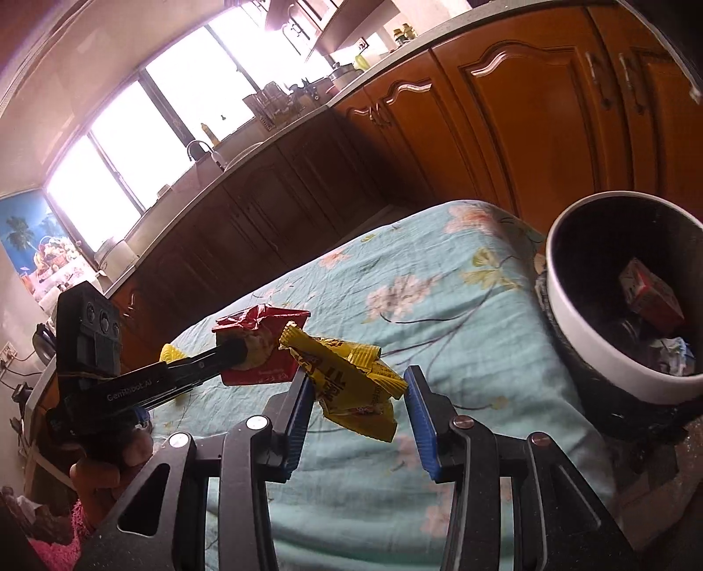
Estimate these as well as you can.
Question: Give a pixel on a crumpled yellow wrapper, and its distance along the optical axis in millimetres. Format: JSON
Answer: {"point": [352, 382], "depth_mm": 109}

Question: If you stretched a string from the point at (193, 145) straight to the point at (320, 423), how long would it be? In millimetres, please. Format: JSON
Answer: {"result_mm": 1918}

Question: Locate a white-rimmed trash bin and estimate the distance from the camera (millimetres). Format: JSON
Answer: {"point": [567, 325], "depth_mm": 132}

